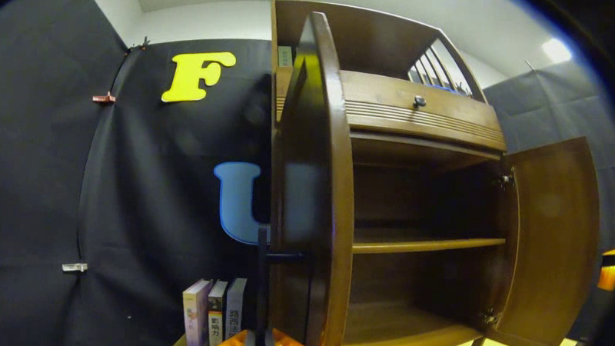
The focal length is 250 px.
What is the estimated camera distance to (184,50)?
3.010ft

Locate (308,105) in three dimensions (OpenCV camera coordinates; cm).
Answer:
(0.2, -5.2, 16.2)

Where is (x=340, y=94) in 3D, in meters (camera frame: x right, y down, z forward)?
(0.019, -0.049, 0.128)

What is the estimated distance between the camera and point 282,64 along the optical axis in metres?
0.710

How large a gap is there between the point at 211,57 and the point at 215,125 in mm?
418

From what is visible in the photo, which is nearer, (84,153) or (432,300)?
(84,153)

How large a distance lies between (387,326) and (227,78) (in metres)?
1.150

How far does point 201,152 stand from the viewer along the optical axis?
80.1 cm

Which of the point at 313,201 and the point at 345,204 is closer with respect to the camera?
the point at 345,204

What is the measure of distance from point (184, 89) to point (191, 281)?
2.725 ft

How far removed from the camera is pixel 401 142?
457 millimetres

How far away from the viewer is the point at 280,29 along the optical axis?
2.417 feet

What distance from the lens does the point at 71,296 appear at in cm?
39.5

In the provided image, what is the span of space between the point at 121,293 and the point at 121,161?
1.786 feet

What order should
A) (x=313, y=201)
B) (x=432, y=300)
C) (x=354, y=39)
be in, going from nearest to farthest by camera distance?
(x=313, y=201)
(x=432, y=300)
(x=354, y=39)

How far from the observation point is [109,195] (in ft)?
2.092

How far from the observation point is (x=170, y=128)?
2.580 feet

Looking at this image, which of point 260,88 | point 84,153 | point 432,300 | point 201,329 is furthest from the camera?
point 260,88

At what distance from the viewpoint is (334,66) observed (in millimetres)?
133

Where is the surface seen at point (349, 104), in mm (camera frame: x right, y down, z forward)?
(83, -149, 449)

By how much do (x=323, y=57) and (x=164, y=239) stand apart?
803 millimetres

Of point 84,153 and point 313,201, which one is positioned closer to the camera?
point 313,201

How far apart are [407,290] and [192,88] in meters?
1.183
